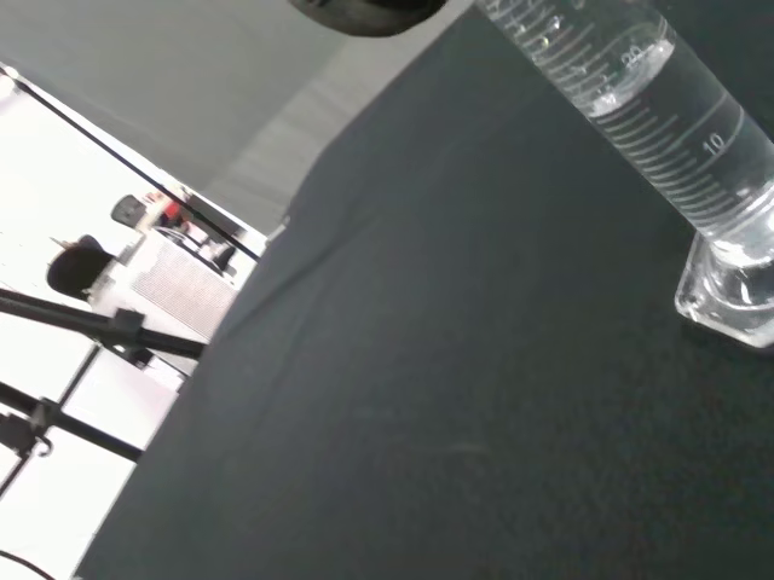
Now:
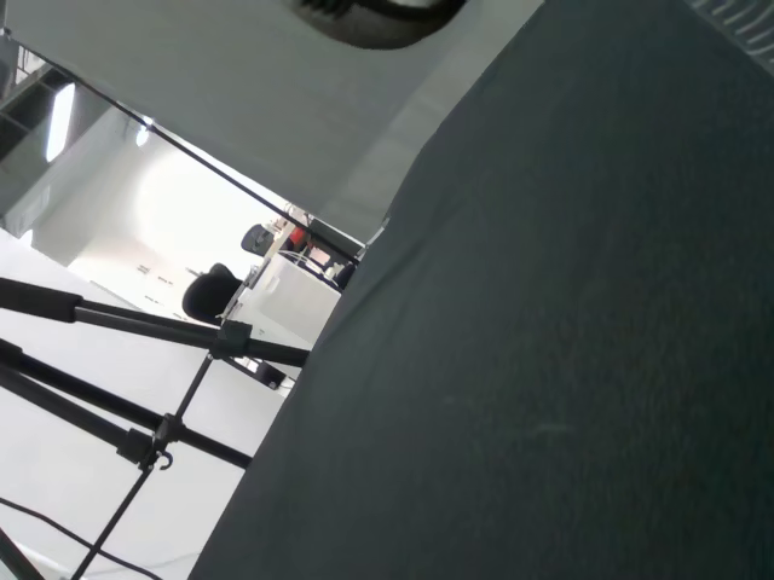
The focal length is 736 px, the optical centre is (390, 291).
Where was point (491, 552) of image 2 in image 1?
[417, 557]
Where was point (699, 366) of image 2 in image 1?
[599, 410]
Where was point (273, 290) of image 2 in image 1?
[150, 269]
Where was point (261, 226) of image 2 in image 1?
[133, 197]
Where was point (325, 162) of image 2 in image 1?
[220, 148]
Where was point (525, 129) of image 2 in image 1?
[435, 155]
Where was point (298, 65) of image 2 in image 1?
[198, 48]
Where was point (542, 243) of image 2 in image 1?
[456, 274]
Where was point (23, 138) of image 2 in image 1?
out of view
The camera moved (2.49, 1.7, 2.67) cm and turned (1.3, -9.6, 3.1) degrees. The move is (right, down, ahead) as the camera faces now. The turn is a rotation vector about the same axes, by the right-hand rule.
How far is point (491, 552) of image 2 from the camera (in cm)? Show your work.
Same point in image 1: (417, 557)
Lens distortion: small
Without the rotation = (417, 557) rotated by (-1.3, 9.6, -3.1) degrees = (559, 577)
Shift in x = 559 − 491 = 68 px
Pixels from centre = 559 − 390 = 169 px
Depth = (focal length × move right − pixels from centre × move ahead) ÷ shift = (736 × 2.49 − 169 × 2.67) ÷ 68 = (1832.64 − 451.23) ÷ 68 = 1381.41 ÷ 68 = 20.3 cm
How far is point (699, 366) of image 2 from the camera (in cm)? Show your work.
Same point in image 1: (599, 410)
Lens distortion: small
Without the rotation = (599, 410) rotated by (-1.3, 9.6, -3.1) degrees = (749, 420)
Shift in y = 420 − 366 = 54 px
Pixels from centre = 420 − 291 = 129 px
Depth = (focal length × move down − pixels from centre × move ahead) ÷ shift = (736 × 1.7 − 129 × 2.67) ÷ 54 = (1251.2 − 344.43) ÷ 54 = 906.77 ÷ 54 = 16.8 cm
